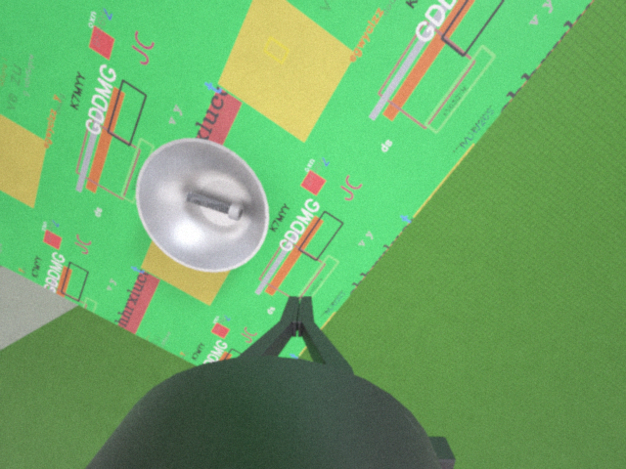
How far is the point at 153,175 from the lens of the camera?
0.731 feet

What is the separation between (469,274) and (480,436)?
132.1 cm

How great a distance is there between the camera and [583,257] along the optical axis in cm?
115.2

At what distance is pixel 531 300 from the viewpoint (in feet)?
4.085

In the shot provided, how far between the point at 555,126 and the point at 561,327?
3.657 feet

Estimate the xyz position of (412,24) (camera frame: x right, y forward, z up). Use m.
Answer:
(0.089, 0.201, 0.188)

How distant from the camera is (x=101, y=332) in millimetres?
1530

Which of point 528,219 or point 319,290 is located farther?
point 528,219

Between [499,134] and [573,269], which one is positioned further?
[573,269]

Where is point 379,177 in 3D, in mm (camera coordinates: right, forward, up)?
(72, 244, 62)

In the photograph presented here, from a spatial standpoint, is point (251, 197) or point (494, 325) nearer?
point (251, 197)

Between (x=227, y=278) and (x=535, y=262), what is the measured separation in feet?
5.104

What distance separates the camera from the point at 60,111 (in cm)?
24.5

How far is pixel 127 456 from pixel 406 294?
55.40 inches

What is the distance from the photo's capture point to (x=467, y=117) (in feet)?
0.725

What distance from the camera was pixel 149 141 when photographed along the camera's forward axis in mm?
248

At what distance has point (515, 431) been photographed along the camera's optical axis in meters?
1.559
